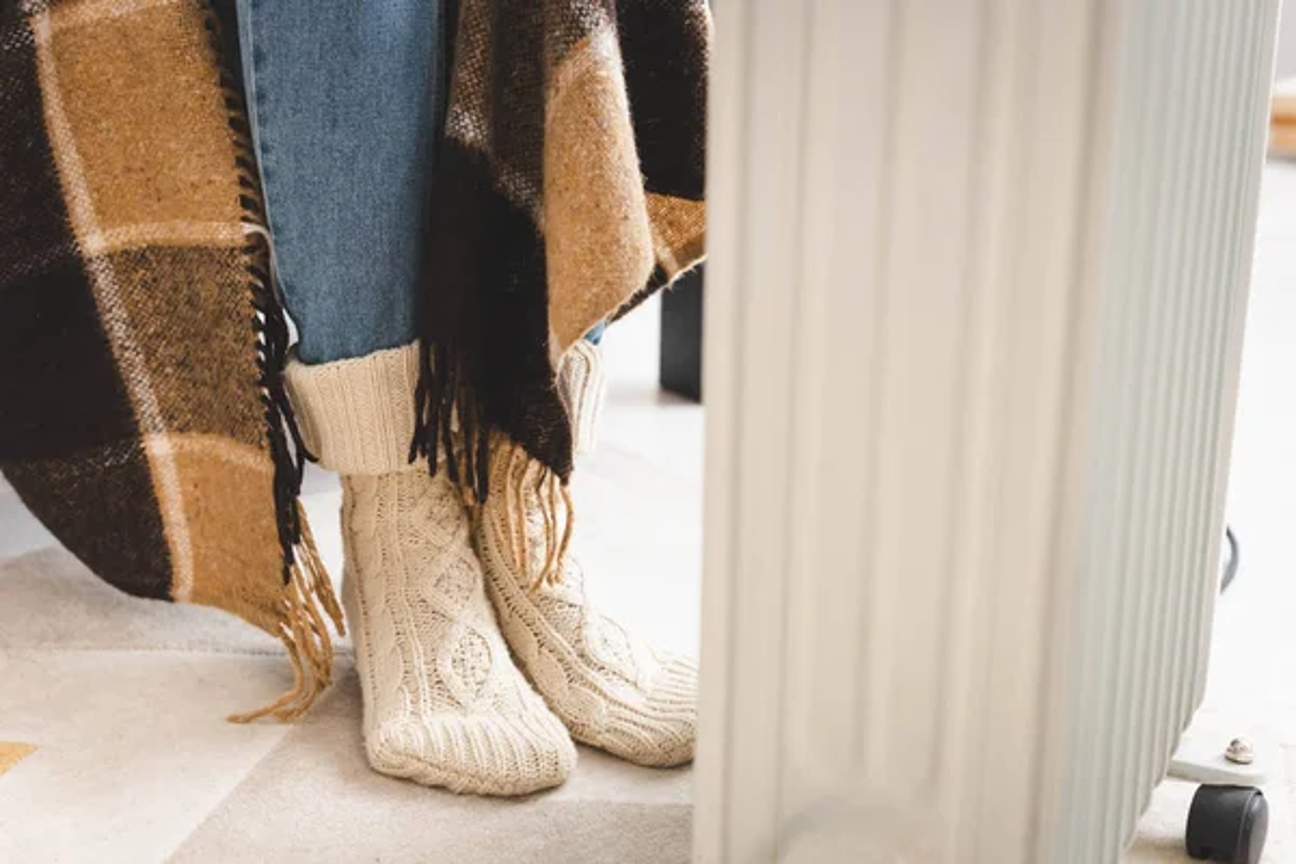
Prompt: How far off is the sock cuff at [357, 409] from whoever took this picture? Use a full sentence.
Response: The estimated depth of the sock cuff at [357, 409] from the camera is 1.66 m.

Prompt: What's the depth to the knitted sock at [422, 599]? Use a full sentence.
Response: Measured from the camera, the knitted sock at [422, 599] is 1.72 m away.

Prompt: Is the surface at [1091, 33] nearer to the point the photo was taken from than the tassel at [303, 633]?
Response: yes

